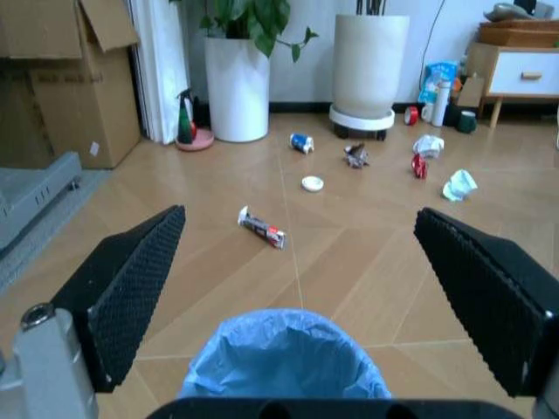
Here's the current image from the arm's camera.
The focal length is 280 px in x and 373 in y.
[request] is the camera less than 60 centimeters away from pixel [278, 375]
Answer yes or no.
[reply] Yes.
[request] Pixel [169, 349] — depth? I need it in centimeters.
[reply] 64.5 centimeters.
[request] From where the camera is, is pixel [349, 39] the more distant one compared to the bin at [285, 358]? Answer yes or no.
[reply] Yes.
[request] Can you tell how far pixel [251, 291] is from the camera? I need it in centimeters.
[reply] 78.3 centimeters.
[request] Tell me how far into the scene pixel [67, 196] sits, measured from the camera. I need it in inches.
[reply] 44.9 inches.
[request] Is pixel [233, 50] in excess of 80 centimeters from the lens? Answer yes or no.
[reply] Yes.
